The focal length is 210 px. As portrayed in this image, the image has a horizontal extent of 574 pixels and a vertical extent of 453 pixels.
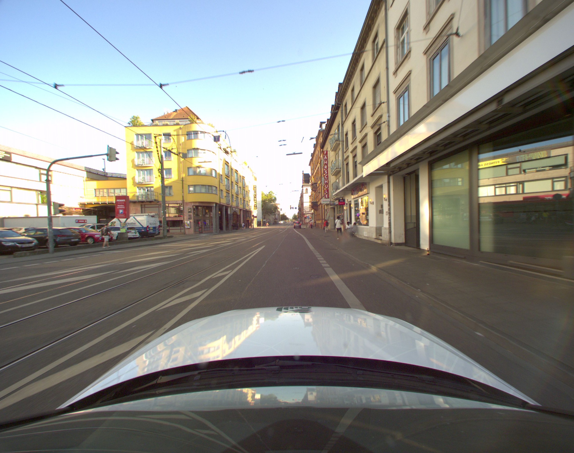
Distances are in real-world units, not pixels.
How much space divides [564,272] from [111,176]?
52.5 meters

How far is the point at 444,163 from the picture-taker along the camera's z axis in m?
8.94

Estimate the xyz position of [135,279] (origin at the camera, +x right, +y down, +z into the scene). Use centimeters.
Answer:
(-459, 157, 632)

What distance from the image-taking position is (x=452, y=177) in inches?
276

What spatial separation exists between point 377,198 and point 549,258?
9055 millimetres

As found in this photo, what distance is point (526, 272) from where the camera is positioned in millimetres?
4731

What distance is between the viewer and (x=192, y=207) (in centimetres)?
3337

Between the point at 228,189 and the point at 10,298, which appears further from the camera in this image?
the point at 228,189

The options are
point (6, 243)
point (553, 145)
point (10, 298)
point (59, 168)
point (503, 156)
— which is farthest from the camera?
point (59, 168)

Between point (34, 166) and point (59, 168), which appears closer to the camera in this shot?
point (34, 166)

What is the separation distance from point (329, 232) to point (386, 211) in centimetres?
1322

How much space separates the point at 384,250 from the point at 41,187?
140 ft

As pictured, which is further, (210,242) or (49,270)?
(210,242)

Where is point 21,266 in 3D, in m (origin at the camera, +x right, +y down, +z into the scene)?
(-11.73, 1.77, 9.35)

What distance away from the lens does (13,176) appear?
2619 centimetres

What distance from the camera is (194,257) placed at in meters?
10.2

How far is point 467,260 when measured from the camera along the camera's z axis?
20.9 feet

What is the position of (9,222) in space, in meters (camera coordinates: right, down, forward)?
(-32.64, -0.33, 24.92)

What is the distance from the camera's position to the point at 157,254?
1156cm

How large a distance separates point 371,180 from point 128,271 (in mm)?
13430

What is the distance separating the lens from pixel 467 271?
17.9 ft

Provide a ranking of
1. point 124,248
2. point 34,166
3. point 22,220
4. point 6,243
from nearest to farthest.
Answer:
point 6,243 < point 124,248 < point 22,220 < point 34,166

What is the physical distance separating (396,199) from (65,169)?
147ft
